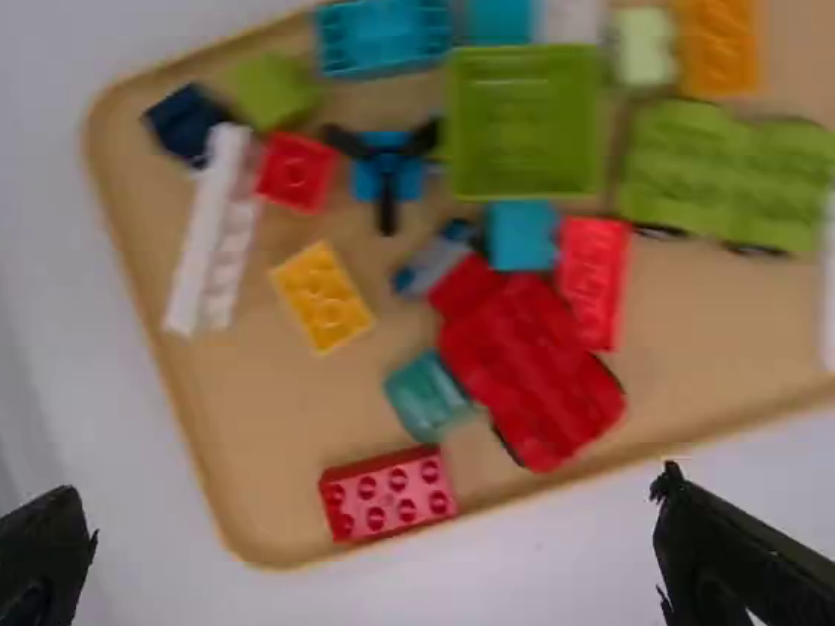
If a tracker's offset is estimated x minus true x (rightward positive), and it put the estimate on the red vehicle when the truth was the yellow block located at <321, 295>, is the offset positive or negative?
positive

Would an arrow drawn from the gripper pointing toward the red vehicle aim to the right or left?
right

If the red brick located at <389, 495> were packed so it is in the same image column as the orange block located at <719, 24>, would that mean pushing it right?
yes

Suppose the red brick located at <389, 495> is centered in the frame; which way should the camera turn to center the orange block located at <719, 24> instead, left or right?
right

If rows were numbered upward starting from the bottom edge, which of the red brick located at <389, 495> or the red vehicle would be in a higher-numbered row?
the red vehicle

